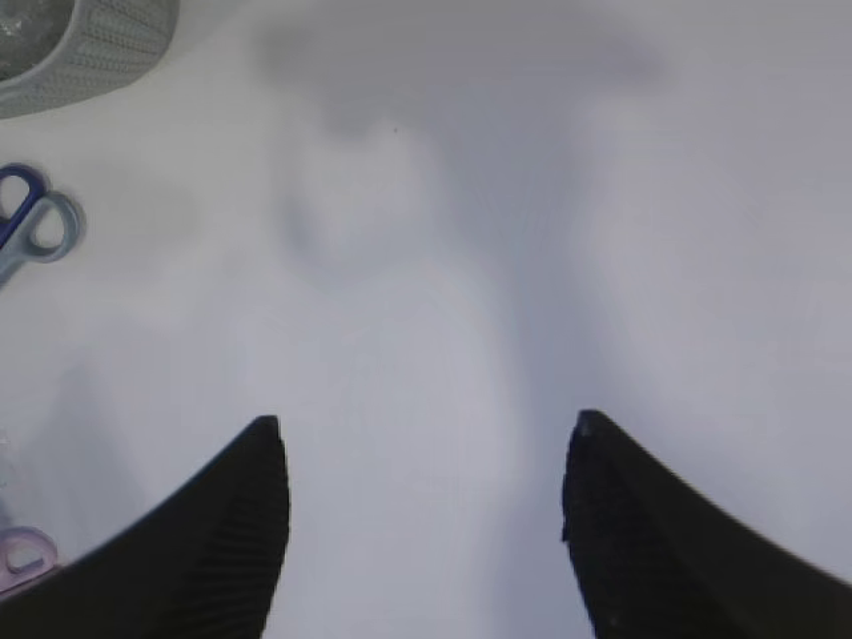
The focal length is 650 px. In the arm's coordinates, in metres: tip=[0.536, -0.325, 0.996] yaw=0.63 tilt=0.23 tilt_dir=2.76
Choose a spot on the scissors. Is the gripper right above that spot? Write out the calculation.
Scissors: at (19, 246)
Spot straight below the gripper: (466, 255)
Gap right in the image: about -0.219 m
Gap up in the image: about 0.002 m
Image right, in the arm's axes = (cos(yaw), sin(yaw)) = (cos(0.63), sin(0.63)) = (0.808, 0.589)
Image up, in the arm's axes = (-sin(yaw), cos(yaw)) = (-0.589, 0.808)
Move = gap right * image right + gap up * image up = -0.219 * (0.808, 0.589) + 0.002 * (-0.589, 0.808) = (-0.178, -0.127) m
Target = tip + move = (0.536, -0.325) + (-0.178, -0.127) = (0.358, -0.452) m
Length of the move = sqrt((-0.178)^2 + (-0.127)^2) = 0.219 m
Lined up (within 0.02 m)? 0.219 >= 0.02, so no
